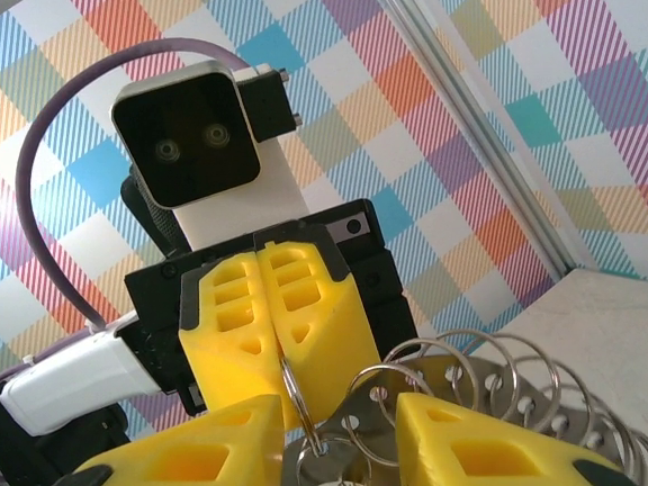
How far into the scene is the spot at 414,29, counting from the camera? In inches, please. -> Around 31.1 in.
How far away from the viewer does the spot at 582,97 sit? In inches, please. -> Depth: 23.4 in.
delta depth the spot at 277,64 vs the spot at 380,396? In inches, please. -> Estimated 26.3 in.
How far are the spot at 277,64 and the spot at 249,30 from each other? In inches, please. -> Best guess: 2.9 in.
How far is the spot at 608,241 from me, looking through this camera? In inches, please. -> It's 29.0 in away.
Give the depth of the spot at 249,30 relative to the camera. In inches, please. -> 30.2 in.
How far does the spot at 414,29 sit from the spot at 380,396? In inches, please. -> My estimate is 32.0 in.
